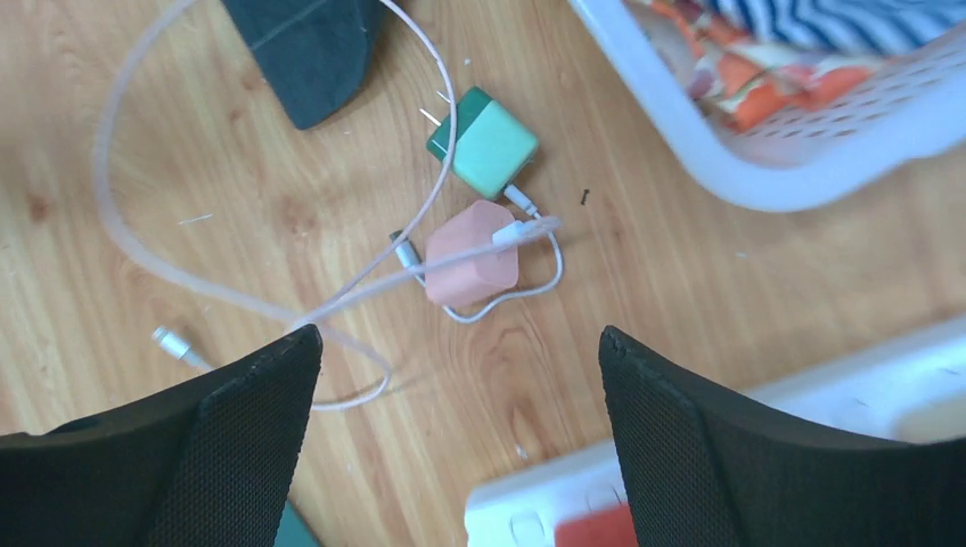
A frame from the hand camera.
range to the pink plug at [477, 278] from gripper tips = 9.0 cm
lateral move to align with the green plug at [498, 143] = right: 1.5 cm
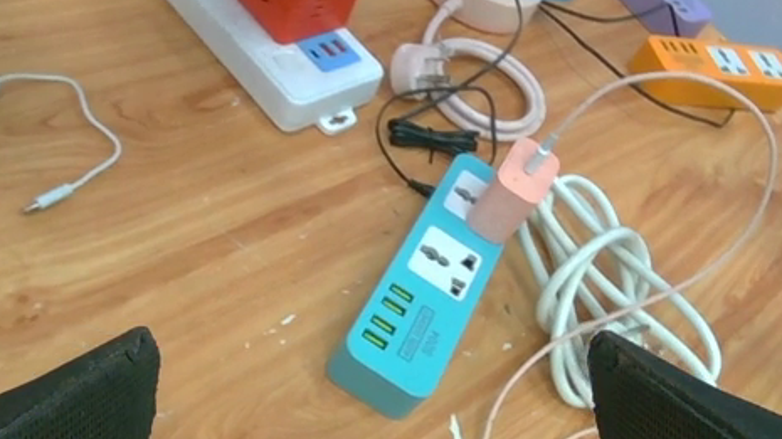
range to the long white power strip at [306, 96] from gripper tips = 30.0 cm
lateral move to align with the blue USB socket block at [391, 359] = right: 0.8 cm
